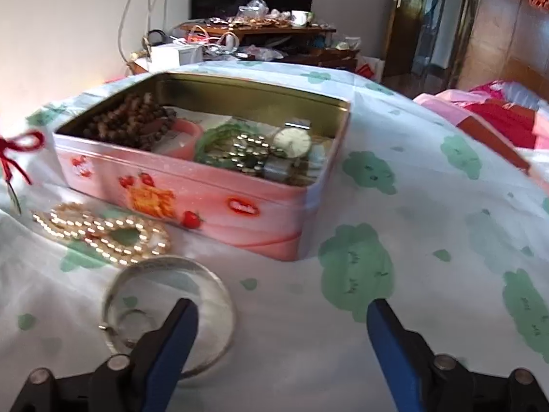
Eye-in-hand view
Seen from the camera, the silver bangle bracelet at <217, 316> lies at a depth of 0.13 m.
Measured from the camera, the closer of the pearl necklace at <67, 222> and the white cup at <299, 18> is the pearl necklace.
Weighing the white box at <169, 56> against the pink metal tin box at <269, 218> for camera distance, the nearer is the pink metal tin box.
